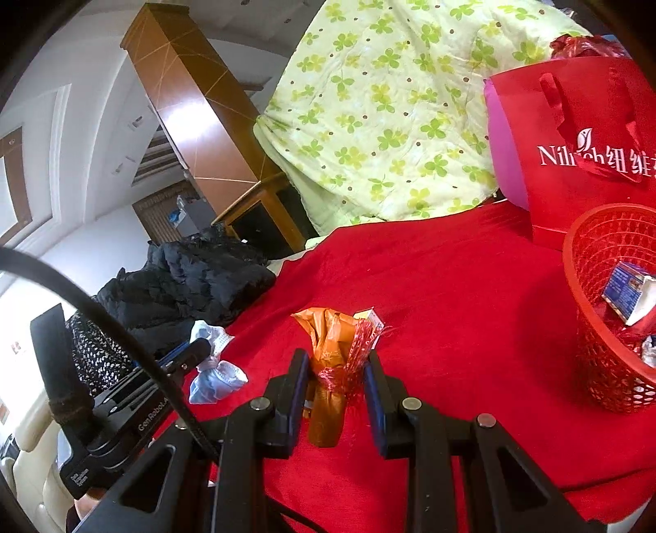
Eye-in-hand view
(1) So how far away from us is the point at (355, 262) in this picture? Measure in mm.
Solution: 768 mm
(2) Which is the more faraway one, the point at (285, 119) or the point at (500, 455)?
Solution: the point at (285, 119)
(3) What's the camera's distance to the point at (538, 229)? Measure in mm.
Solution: 344 mm
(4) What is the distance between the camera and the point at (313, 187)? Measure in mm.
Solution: 1156 mm
